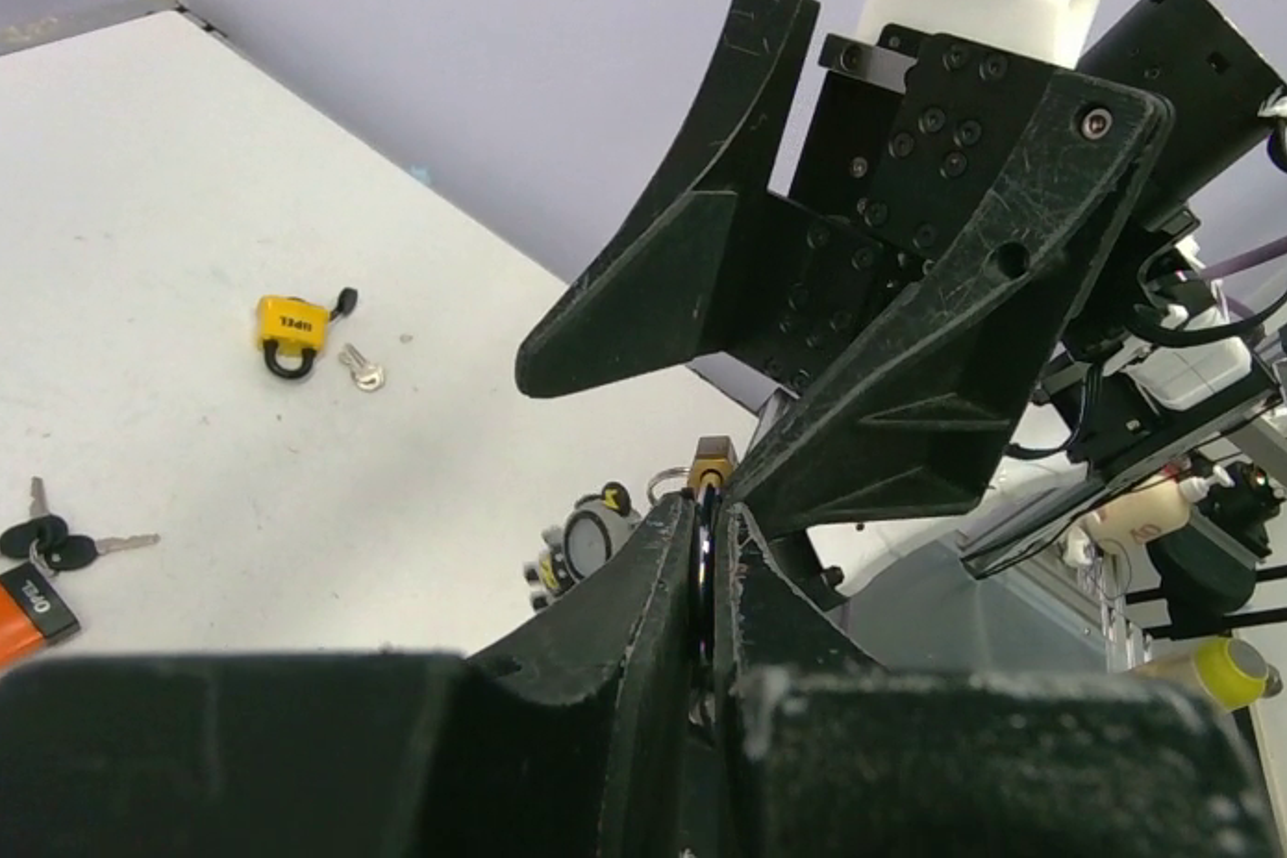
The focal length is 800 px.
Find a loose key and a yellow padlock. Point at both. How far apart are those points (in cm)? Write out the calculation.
Loose key: pixel (362, 369), depth ≈ 64.1 cm
Yellow padlock: pixel (289, 327), depth ≈ 60.5 cm
Difference in the image plane ≈ 4.9 cm
Depth difference = 64.1 - 60.5 = 3.6 cm
Distance = √(difference in the image plane² + depth difference²) = √(4.9² + 3.6²) = 6.1 cm
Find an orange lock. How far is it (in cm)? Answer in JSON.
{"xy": [13, 612], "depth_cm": 42.4}
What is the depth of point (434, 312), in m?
0.717
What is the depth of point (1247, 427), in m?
0.755
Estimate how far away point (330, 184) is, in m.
0.740
